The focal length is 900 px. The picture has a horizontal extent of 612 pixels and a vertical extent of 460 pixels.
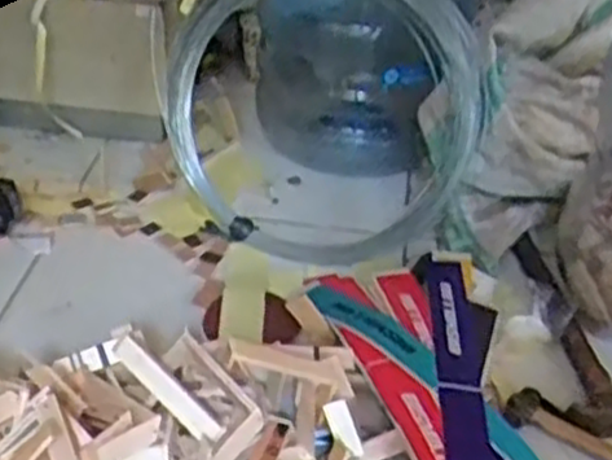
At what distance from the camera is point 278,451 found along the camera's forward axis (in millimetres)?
692

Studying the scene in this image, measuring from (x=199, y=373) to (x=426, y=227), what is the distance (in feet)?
1.189

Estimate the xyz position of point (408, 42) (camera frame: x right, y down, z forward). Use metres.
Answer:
(0.103, -0.189, 0.913)

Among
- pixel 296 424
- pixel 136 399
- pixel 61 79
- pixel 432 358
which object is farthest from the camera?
pixel 61 79

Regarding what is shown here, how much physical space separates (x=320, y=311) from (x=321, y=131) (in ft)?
1.014

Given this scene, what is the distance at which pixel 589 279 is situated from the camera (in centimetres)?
84.5

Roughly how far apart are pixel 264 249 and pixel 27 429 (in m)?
0.415

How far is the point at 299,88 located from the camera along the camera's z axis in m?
1.069

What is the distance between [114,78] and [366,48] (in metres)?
0.293

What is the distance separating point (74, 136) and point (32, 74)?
0.301ft

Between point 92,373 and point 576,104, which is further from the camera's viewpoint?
point 576,104

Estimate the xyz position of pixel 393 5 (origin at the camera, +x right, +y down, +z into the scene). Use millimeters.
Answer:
(85, -218, 882)

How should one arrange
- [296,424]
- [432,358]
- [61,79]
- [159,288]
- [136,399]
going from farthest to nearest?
[61,79], [159,288], [432,358], [296,424], [136,399]

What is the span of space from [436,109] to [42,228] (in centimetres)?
43.9

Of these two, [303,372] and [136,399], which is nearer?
[136,399]

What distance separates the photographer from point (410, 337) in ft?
2.738

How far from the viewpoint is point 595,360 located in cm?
84.8

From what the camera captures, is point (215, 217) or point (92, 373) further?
point (215, 217)

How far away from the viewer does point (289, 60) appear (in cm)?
105.0

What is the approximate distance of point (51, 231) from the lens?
3.184ft

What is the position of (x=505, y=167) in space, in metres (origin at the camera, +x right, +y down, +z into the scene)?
(0.200, -0.063, 0.919)

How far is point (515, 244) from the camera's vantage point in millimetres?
965

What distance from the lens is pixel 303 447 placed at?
2.331 feet
